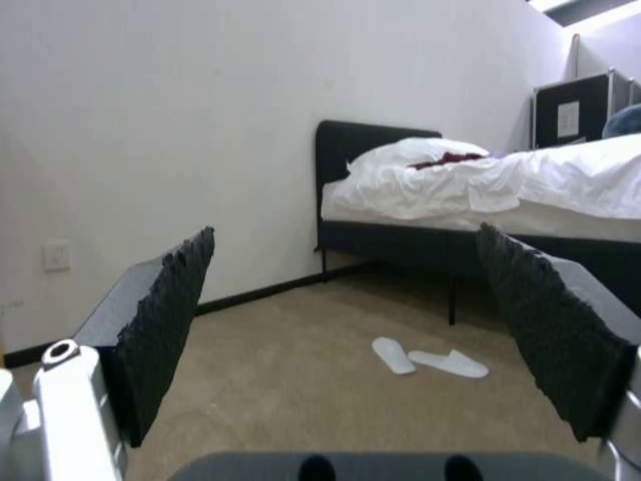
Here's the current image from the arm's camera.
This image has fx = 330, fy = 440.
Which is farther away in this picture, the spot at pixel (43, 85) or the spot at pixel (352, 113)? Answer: The spot at pixel (352, 113)
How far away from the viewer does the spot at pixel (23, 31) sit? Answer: About 4.0 ft
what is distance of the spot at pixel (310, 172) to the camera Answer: About 6.8 ft
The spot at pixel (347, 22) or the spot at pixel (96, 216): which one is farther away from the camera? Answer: The spot at pixel (347, 22)
